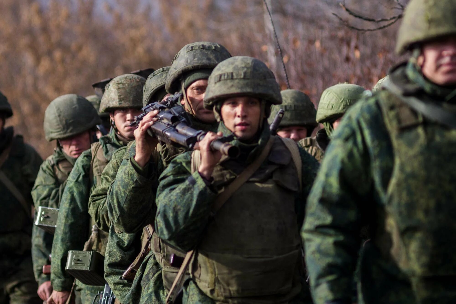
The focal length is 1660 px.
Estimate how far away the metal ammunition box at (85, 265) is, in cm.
1374.2
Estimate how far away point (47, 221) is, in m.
15.47
